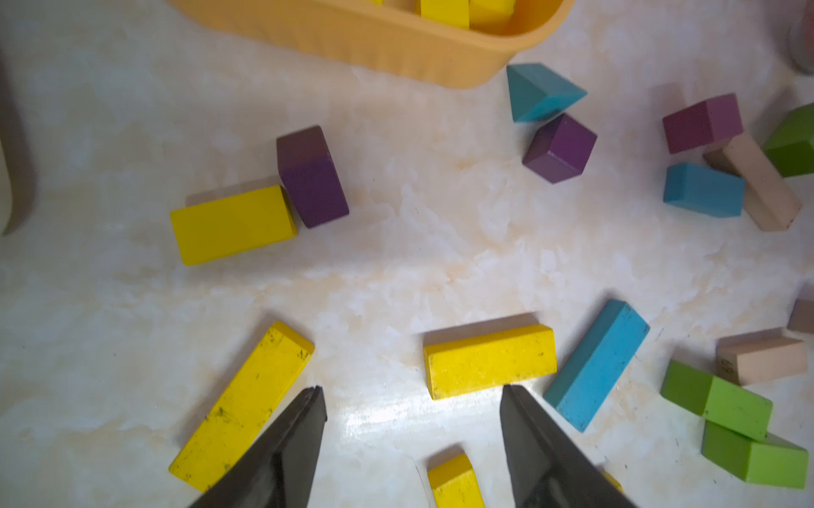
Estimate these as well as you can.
forward end effector travel left to the purple block located at (306, 168): 10 cm.
lateral correction for the purple block located at (306, 168): Left.
gripper-frame up/down to the orange-yellow plastic tub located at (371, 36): 11 cm up.
the short yellow bar located at (227, 226) from gripper fingertips: 14 cm.
Hand cam up/down from the tool axis for the purple block located at (306, 168): Up.
required lateral move for the orange-yellow plastic tub: Left.
the orange-yellow plastic tub forward separation from fingertips along the gripper's axis: 12 cm.
